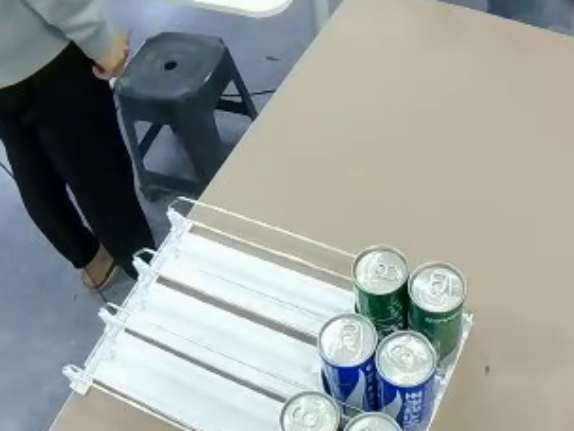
Prompt: In which direction, right or left, would the green can @ (435, 286) travel across the frame if it were brought toward the middle? Answer in JSON.
Response: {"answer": "left"}

Prompt: Should I tell a person facing the camera to turn to their right from the green can @ (435, 286) to find the blue can @ (346, 339)? Answer in JSON.
Response: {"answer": "yes"}

